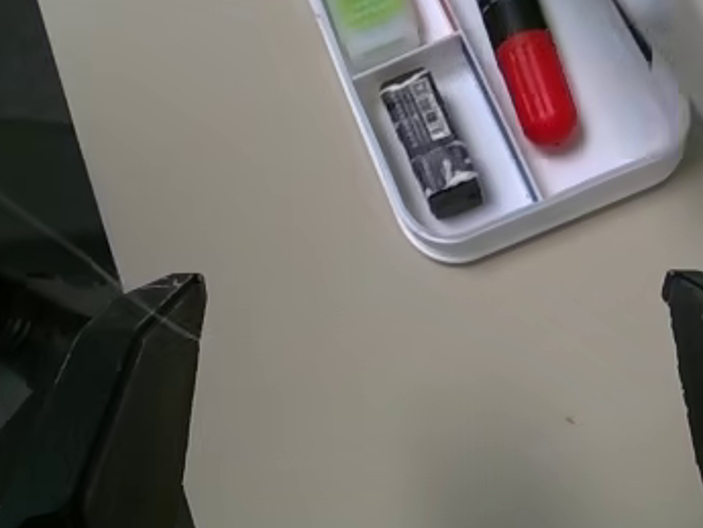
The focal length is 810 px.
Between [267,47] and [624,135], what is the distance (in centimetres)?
11.7

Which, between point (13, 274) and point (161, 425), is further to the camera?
point (13, 274)

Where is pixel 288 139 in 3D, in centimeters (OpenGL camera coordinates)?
(-2.0, 3.9, -25.1)

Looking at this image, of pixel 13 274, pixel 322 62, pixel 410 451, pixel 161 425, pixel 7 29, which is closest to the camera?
pixel 161 425

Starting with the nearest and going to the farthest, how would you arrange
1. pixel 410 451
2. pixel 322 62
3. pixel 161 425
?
pixel 161 425, pixel 410 451, pixel 322 62

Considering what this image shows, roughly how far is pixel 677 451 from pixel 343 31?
0.15m

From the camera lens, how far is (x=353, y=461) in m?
0.22

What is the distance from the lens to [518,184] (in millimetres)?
226

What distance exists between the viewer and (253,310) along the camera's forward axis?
0.24 meters

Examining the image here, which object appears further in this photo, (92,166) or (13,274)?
(13,274)

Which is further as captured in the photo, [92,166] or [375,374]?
[92,166]

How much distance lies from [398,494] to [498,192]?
0.09 metres

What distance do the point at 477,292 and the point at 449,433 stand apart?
0.128ft

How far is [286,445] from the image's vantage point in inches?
8.71

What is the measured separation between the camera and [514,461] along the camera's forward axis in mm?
205

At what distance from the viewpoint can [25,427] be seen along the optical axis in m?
0.09

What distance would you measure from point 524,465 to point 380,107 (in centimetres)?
11.2

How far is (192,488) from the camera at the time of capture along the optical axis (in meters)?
0.23

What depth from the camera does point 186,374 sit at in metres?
0.11

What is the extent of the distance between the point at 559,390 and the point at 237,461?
0.09 meters

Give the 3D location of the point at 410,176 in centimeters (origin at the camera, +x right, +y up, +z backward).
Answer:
(1.7, 2.6, -23.7)

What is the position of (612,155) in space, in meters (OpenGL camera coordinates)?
(0.072, 0.030, -0.221)

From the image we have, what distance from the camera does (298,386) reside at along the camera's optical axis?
0.23 metres
